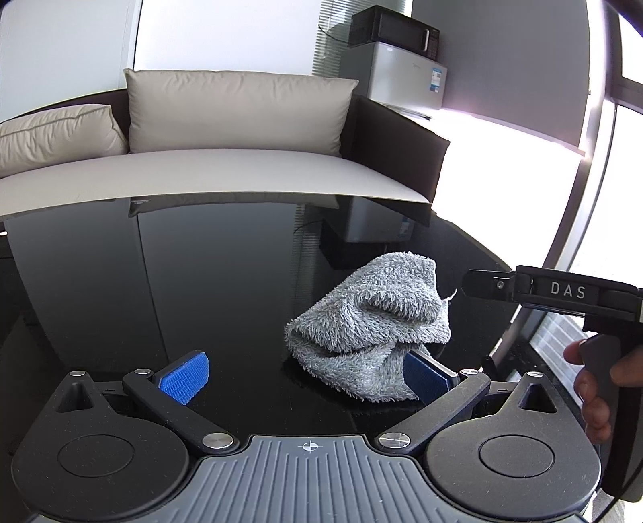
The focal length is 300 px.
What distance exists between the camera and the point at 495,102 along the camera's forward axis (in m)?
1.014

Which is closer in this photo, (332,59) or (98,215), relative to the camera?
(98,215)

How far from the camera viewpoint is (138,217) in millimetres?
392

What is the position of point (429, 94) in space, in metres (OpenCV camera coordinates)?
(0.659, -1.024, 1.312)

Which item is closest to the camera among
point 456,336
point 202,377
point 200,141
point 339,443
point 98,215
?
point 339,443

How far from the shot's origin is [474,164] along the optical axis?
4.196 ft

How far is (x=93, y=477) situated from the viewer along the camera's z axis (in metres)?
0.039

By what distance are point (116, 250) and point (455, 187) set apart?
1.609 metres

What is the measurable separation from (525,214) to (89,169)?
168.2 centimetres

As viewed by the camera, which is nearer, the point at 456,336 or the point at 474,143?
the point at 456,336

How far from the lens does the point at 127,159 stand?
0.841m

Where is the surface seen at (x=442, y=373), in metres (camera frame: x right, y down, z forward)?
(0.051, 0.035, 0.103)

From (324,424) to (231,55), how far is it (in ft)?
5.106

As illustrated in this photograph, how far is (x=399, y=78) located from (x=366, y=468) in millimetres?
1670

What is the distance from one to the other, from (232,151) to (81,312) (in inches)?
36.02

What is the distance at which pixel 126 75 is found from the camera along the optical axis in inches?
32.80

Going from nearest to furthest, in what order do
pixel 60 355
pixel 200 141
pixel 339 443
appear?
pixel 339 443 < pixel 60 355 < pixel 200 141

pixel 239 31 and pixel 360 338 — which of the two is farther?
pixel 239 31

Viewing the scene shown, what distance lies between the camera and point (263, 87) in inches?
39.23

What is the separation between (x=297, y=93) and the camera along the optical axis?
1039 mm

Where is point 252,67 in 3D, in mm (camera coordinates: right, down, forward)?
(-271, -1045, 1172)

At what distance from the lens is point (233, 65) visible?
1145 mm

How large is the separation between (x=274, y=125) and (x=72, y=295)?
3.478ft
